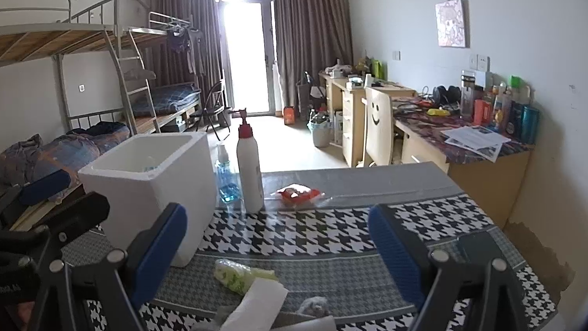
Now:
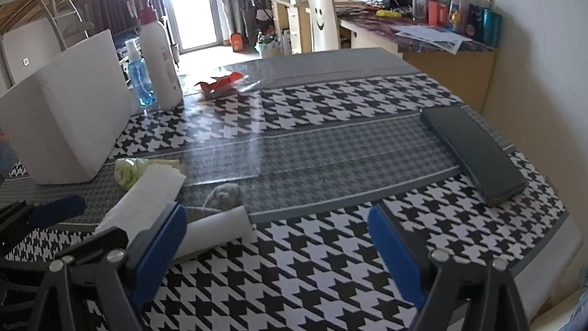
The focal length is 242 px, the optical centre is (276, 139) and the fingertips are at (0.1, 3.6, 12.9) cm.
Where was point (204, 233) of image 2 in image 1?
out of view
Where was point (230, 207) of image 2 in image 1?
[322, 315]
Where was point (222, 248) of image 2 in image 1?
out of view
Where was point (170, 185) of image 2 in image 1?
[277, 297]
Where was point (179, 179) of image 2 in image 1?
[283, 292]
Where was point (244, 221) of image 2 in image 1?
[332, 325]
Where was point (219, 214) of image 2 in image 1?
[315, 320]
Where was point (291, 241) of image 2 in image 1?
out of view
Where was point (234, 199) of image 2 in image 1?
[324, 310]
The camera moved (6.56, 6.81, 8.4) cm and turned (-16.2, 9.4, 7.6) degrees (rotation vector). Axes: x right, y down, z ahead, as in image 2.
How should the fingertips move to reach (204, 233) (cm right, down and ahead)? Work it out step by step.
In image 1: out of view, so can't triangulate
Depth ≈ 15.3 cm
Right of the camera ≈ -5.0 cm
Down from the camera ≈ 6.5 cm
Offset = (right, down, depth) − fingertips = (-5.0, 6.5, 15.3) − (0.1, 3.6, 12.9) = (-5.1, 2.9, 2.4) cm
Would the fingertips close on that exact spot? no
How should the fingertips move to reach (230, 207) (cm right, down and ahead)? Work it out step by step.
In image 1: (322, 315)
Lens distortion: too large to triangulate
Depth ≈ 17.4 cm
Right of the camera ≈ -3.4 cm
Down from the camera ≈ 5.1 cm
Offset = (right, down, depth) − fingertips = (-3.4, 5.1, 17.4) − (0.1, 3.6, 12.9) = (-3.5, 1.5, 4.5) cm
Would the fingertips close on that exact spot? no
